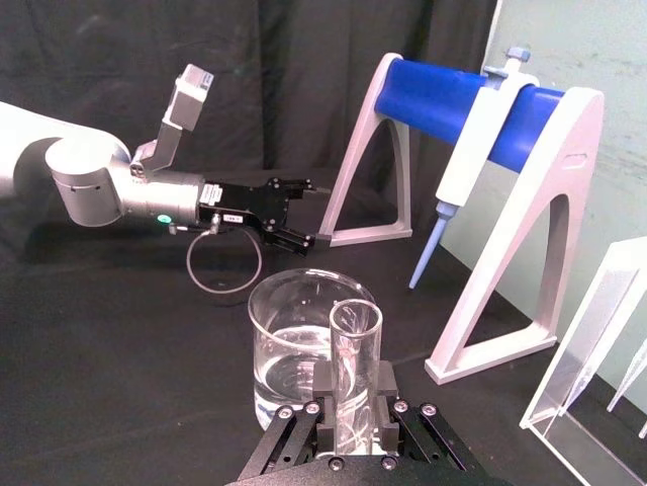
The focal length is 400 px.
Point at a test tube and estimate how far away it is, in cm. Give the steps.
Pixel: (356, 318)
Endpoints: (332, 376), (377, 376)
Size in the image = 377 - 332 = 45 px
Physical size: about 1.6 cm
Distance = focal length * physical size / size in the image = 400 * 1.6 / 45 = 14.2 cm
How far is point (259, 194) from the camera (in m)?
0.458
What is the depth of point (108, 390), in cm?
35.6
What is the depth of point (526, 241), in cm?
84.5
